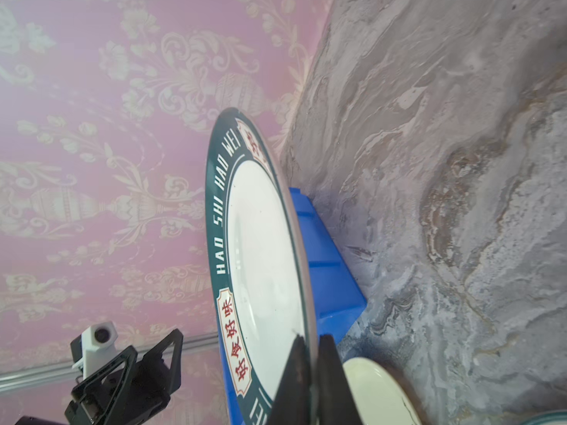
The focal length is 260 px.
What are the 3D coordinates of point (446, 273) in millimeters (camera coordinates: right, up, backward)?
(157, -55, -237)

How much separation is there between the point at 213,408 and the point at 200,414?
42mm

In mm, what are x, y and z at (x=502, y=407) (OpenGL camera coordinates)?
(174, -145, -194)

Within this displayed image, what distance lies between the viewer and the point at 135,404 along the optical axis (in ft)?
1.19

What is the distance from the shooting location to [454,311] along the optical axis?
0.23 metres

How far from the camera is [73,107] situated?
451 mm

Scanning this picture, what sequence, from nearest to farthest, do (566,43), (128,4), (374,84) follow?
(566,43), (374,84), (128,4)

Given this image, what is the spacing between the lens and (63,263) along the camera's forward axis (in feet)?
2.12

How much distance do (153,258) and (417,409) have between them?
2.155ft

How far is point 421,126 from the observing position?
264mm

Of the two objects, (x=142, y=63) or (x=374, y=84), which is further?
(x=142, y=63)

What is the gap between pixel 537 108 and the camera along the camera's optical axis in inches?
6.89

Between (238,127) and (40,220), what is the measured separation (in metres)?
0.62

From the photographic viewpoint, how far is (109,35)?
1.326 ft

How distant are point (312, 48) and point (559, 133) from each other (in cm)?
43.0

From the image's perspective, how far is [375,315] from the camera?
31.7 cm

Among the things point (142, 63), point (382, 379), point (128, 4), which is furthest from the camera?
point (142, 63)

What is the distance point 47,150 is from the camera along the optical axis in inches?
19.05

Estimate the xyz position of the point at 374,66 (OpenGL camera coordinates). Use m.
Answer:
(0.123, 0.184, -0.330)

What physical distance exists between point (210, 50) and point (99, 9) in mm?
148

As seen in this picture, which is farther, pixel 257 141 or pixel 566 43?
pixel 566 43

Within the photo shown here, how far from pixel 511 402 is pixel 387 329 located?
123 mm

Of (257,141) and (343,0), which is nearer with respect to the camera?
(257,141)
